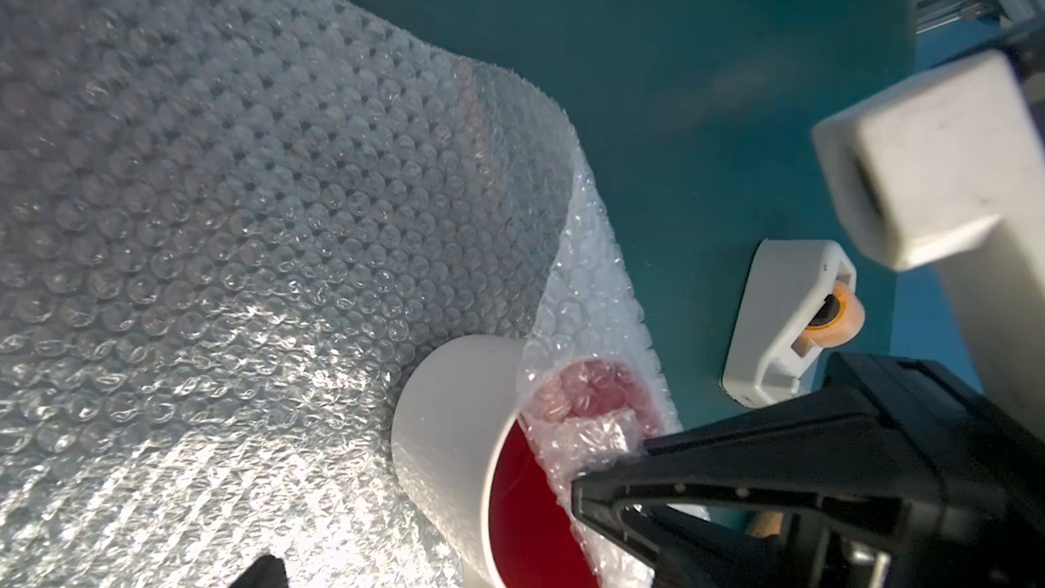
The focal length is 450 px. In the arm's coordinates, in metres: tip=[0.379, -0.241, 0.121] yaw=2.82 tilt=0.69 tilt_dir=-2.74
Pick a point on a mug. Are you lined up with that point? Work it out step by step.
Mug: at (448, 421)
Where the gripper would land if lowered straight down: (340, 409)
Error right in the image: about 0.024 m
Error up in the image: about 0.005 m, after correcting for the viewing angle (in raw pixels, the point is below the landing spot)
Image right, in the arm's axes = (cos(yaw), sin(yaw)) = (cos(2.82), sin(2.82)) = (-0.949, 0.316)
Image up, in the arm's axes = (-sin(yaw), cos(yaw)) = (-0.316, -0.949)
Move = error right * image right + error up * image up = 0.024 * (-0.949, 0.316) + 0.005 * (-0.316, -0.949) = (-0.024, 0.003) m
Target = tip + move = (0.379, -0.241) + (-0.024, 0.003) = (0.355, -0.238) m
Length of the move = sqrt((-0.024)^2 + 0.003^2) = 0.024 m
Lined up (within 0.02 m)? 0.024 >= 0.02, so no
